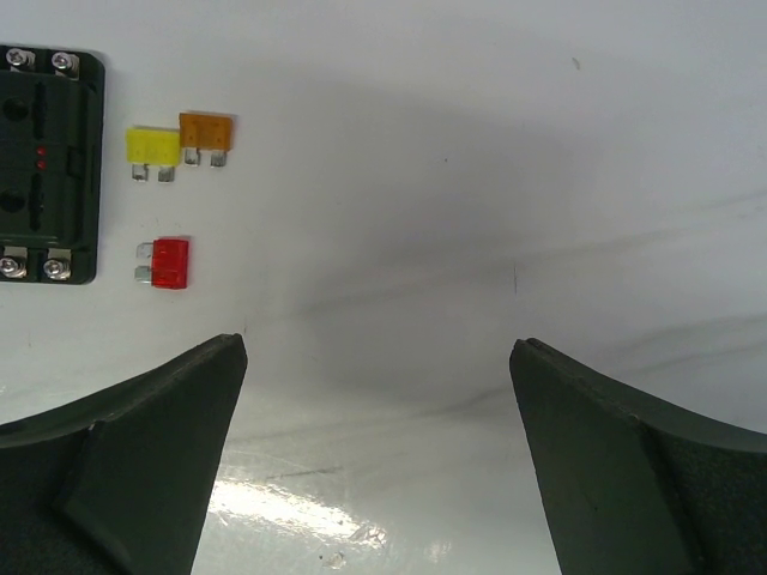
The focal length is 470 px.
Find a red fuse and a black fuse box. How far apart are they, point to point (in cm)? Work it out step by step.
Red fuse: pixel (165, 272), depth ≈ 17.6 cm
Black fuse box: pixel (52, 89), depth ≈ 15.6 cm
Gap across the image ≈ 6.7 cm
Depth gap = 17.6 - 15.6 = 2.0 cm
Straight-line distance = sqrt(gap across the image^2 + depth gap^2) = sqrt(6.7^2 + 2.0^2) = 7.0 cm
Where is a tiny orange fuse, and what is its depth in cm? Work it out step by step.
Position in the image: (204, 131)
Opposite edges: (181, 138), (231, 142)
Size in the image = sqrt((231 - 181)^2 + (142 - 138)^2) = 50 px
True size ≈ 1.9 cm
Depth = focal length * true size / size in the image = 470 * 1.9 / 50 = 17.9 cm
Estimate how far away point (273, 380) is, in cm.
18.4
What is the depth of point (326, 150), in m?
0.184
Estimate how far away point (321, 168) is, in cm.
18.4
